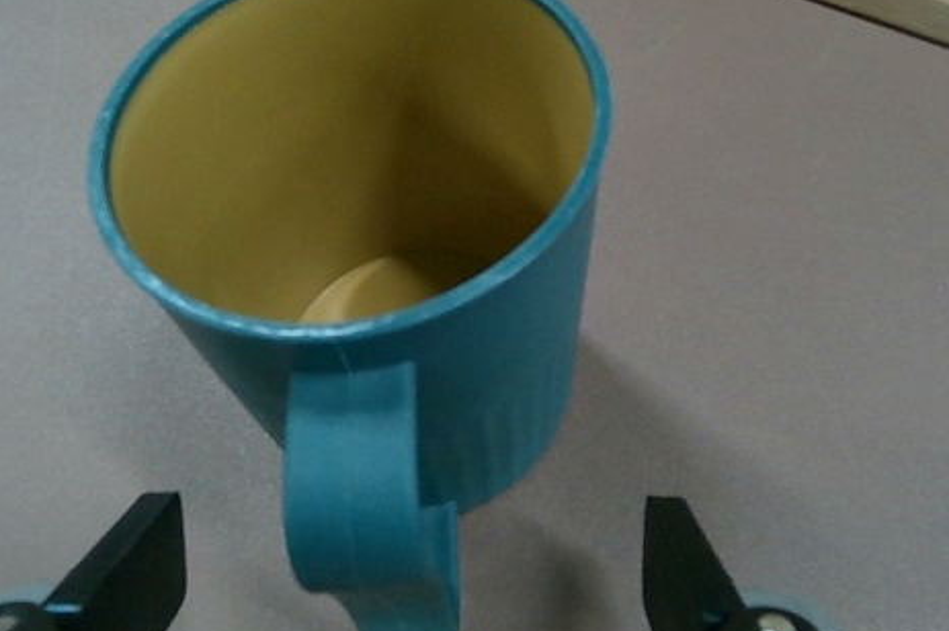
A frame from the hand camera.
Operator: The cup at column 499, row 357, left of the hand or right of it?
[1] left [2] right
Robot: 2
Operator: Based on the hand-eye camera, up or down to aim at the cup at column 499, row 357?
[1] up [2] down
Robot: 1
